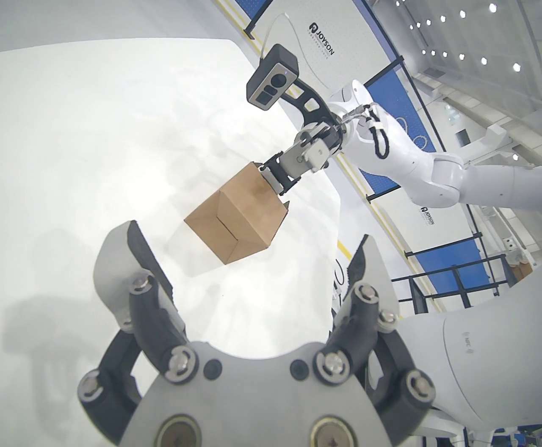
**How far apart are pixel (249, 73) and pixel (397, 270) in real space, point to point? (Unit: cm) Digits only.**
340.0

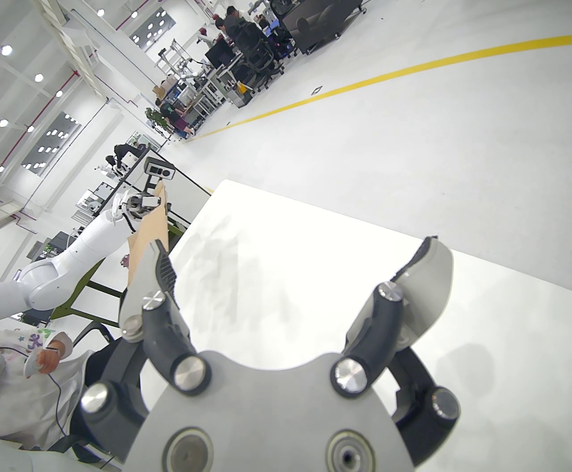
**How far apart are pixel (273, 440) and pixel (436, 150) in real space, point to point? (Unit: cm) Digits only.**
131.4

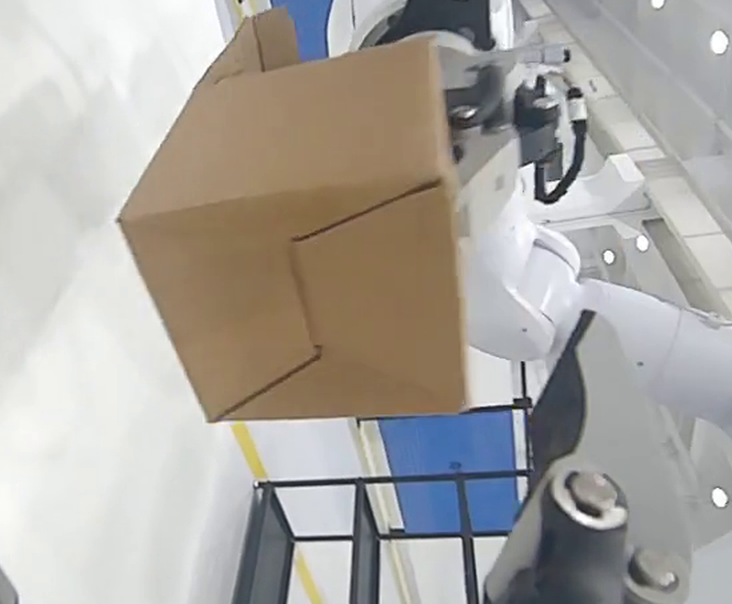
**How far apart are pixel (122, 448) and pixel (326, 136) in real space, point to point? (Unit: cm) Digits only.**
26.6

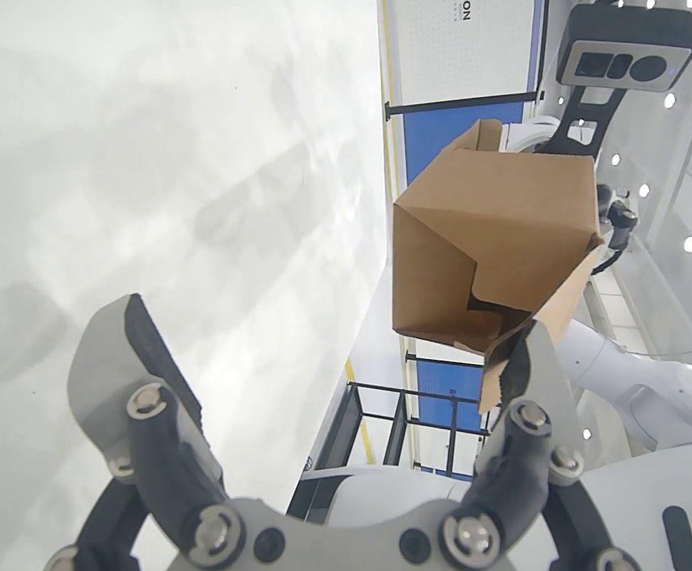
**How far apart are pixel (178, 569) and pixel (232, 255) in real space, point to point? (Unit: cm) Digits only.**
21.4

